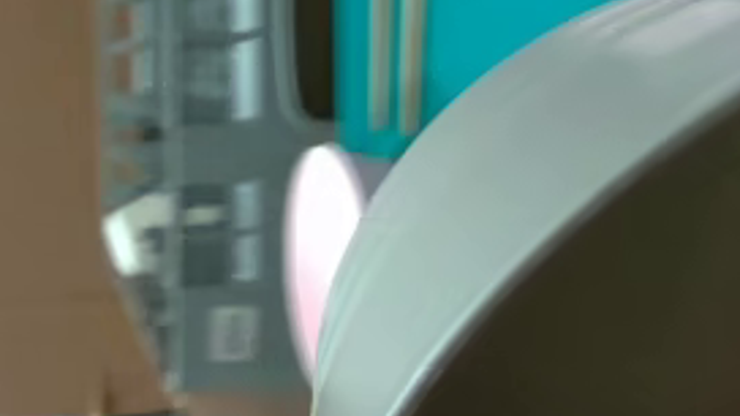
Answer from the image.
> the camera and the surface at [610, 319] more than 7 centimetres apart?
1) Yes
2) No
1) Yes
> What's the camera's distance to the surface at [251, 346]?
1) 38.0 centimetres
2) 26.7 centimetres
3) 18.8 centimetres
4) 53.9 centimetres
4) 53.9 centimetres
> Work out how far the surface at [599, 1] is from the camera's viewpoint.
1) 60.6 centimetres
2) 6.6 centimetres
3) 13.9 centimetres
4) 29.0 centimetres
4) 29.0 centimetres
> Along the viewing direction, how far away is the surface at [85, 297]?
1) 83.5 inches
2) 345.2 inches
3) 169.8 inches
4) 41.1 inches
4) 41.1 inches
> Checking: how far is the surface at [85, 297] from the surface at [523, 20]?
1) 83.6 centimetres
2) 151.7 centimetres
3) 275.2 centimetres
1) 83.6 centimetres
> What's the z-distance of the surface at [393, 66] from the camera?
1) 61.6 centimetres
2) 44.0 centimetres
2) 44.0 centimetres
